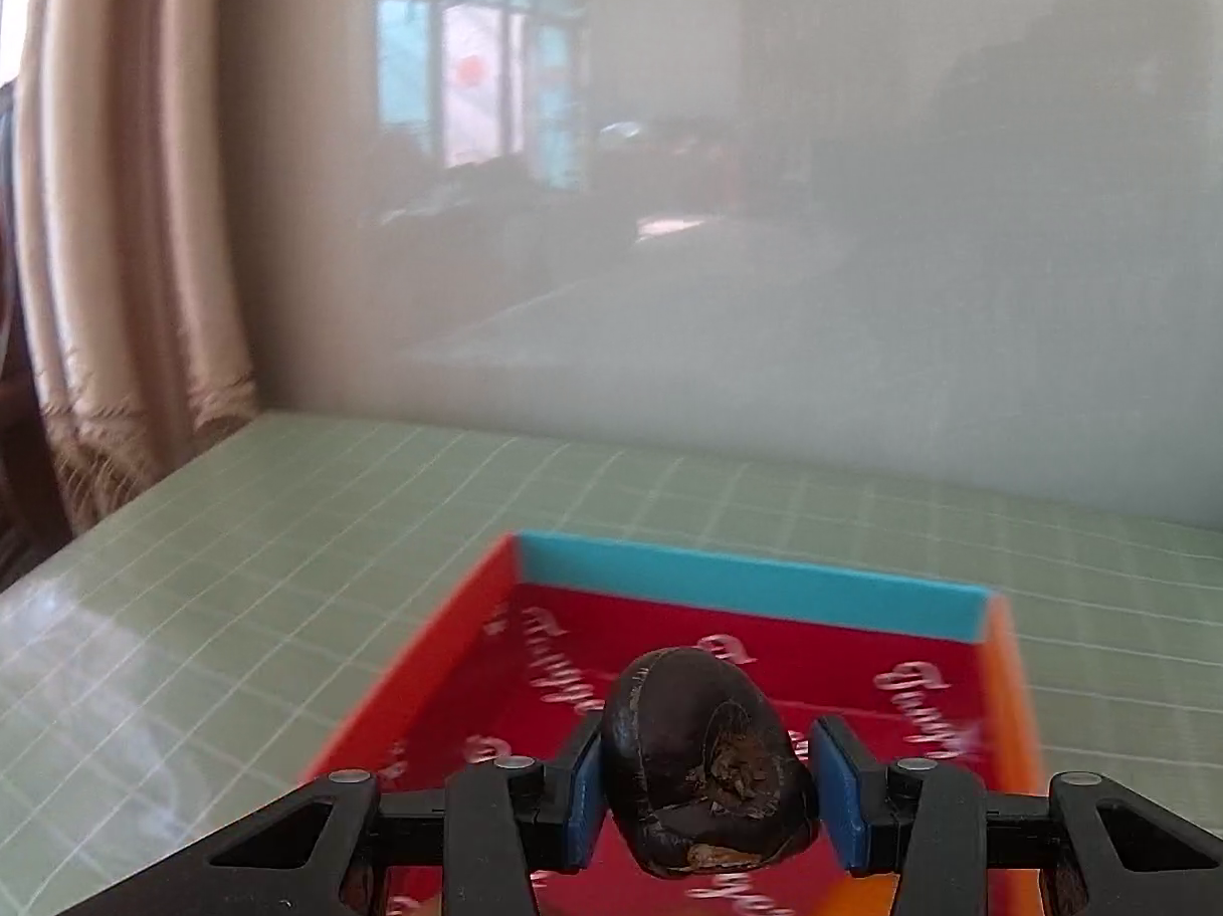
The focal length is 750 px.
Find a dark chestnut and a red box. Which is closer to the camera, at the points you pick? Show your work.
Dark chestnut: pixel (706, 786), depth ≈ 11.5 cm
Red box: pixel (1008, 691), depth ≈ 19.3 cm
Compare the depths: 11.5 < 19.3
Answer: dark chestnut
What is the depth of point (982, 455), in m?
0.436
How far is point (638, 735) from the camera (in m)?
0.116
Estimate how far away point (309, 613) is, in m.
0.295
